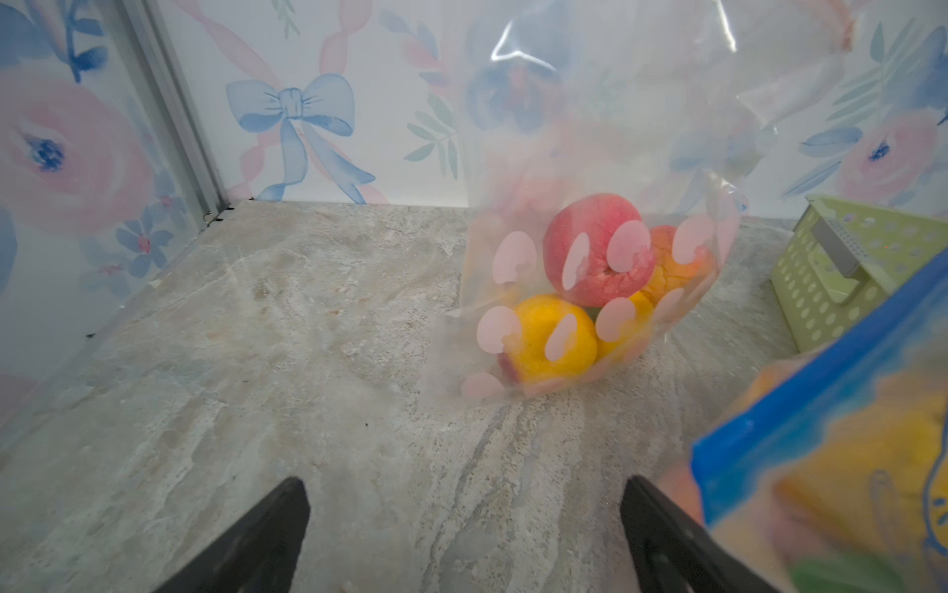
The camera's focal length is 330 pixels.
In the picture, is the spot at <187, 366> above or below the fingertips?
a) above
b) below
a
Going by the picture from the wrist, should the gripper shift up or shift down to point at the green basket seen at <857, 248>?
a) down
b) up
b
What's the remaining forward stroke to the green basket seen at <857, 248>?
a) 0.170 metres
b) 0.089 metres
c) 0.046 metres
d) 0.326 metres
a
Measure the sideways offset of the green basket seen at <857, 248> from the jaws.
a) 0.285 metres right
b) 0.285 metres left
a
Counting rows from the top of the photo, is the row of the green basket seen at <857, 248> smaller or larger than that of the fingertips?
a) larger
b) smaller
b
